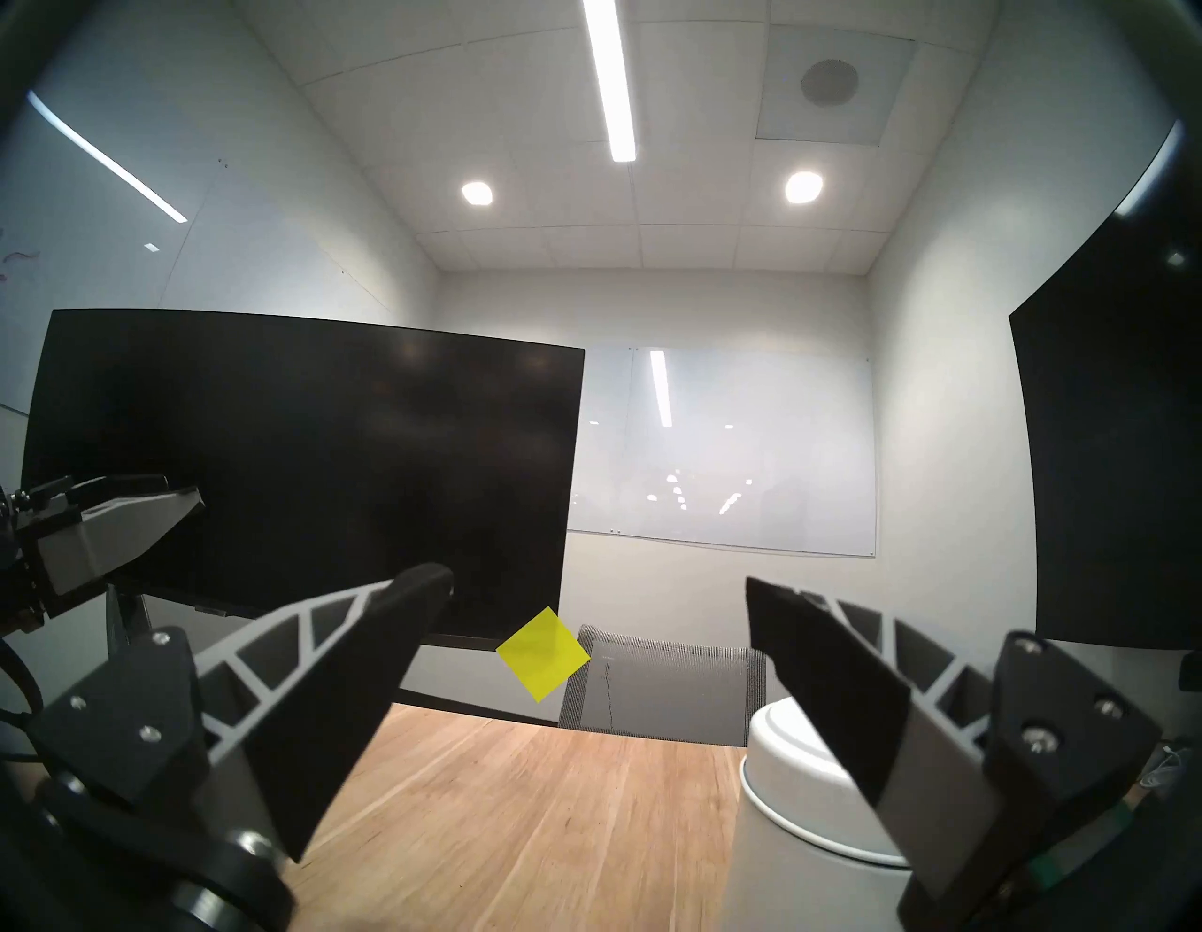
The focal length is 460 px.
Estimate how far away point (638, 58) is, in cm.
167.5
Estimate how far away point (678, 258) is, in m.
3.013
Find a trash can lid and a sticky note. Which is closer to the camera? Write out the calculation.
Trash can lid: pixel (795, 778), depth: about 17.8 cm
Sticky note: pixel (544, 655), depth: about 49.9 cm
Depths: 17.8 < 49.9
Closer to the camera: trash can lid
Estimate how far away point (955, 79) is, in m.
1.395
